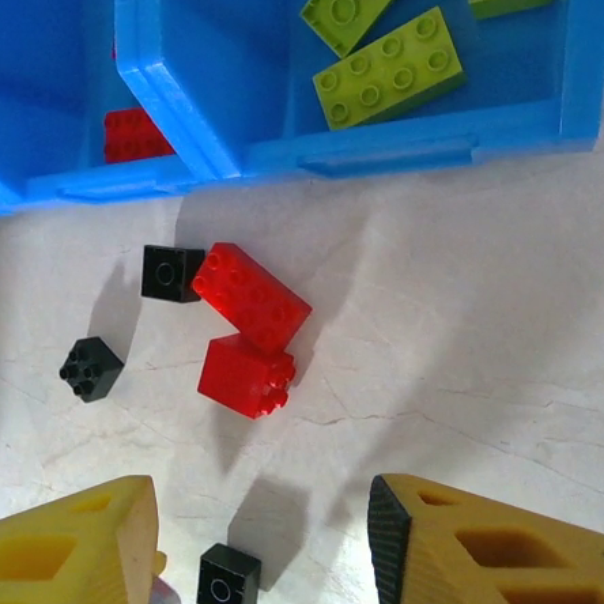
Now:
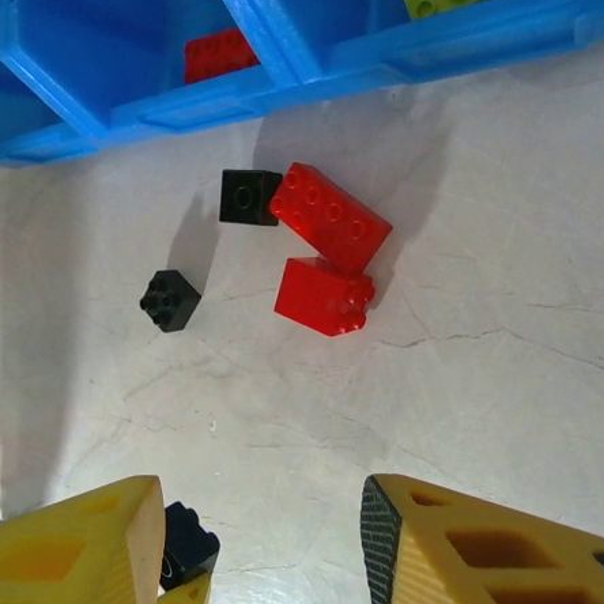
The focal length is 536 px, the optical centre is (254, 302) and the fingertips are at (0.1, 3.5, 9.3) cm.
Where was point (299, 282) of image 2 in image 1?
[222, 364]
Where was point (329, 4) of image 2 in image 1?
[247, 104]
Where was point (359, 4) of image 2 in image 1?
[276, 100]
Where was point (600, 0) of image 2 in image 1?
[494, 135]
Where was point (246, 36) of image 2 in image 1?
[165, 135]
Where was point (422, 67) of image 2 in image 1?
[337, 167]
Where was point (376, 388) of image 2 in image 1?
[298, 463]
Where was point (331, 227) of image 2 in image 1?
[252, 309]
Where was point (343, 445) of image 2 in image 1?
[268, 518]
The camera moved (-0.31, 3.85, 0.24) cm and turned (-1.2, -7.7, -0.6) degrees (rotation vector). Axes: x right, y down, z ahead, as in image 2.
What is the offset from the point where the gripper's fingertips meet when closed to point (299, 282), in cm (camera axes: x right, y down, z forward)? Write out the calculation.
Same point in image 1: (222, 364)
Lens distortion: small
Corrected for the turn = (222, 364) rotated by (1.2, 7.7, 0.6) degrees = (294, 353)
Shift in y = 353 - 282 = 71 px
Pixels from centre = 353 - 302 = 51 px
Depth = (focal length × move down - pixels from centre × move ahead) / shift = (536 × 3.85 - 51 × 0.24) / 71 = (2063.6 - 12.24) / 71 = 2051.36 / 71 = 28.9 cm
Right of the camera = (x - centre x) × depth / focal length = (299 - 254) × 28.9 / 536 = 2.4 cm
Down from the camera = (y - centre y) × depth / focal length = (282 - 302) × 28.9 / 536 = -1.1 cm
From the fingertips = (right, down, depth) - fingertips = (2.4, -1.1, 28.9) - (0.1, 3.5, 9.3) = (2.3, -4.6, 19.6) cm
Between the fingers? no
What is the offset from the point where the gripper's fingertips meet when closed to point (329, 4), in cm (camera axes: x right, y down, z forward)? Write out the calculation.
Same point in image 1: (247, 104)
Lens distortion: small
Corrected for the turn = (247, 104) rotated by (1.2, 7.7, 0.6) degrees = (322, 90)
Shift in y = 90 - 4 = 86 px
Pixels from centre = 90 - 302 = -212 px
Depth = (focal length × move down - pixels from centre × move ahead) / shift = (536 × 3.85 - (-212) × 0.24) / 86 = (2063.6 - (-50.88)) / 86 = 2114.48 / 86 = 24.6 cm
Right of the camera = (x - centre x) × depth / focal length = (329 - 254) × 24.6 / 536 = 3.4 cm
Down from the camera = (y - centre y) × depth / focal length = (4 - 302) × 24.6 / 536 = -13.7 cm
From the fingertips = (right, down, depth) - fingertips = (3.4, -13.7, 24.6) - (0.1, 3.5, 9.3) = (3.3, -17.2, 15.3) cm
Between the fingers? no
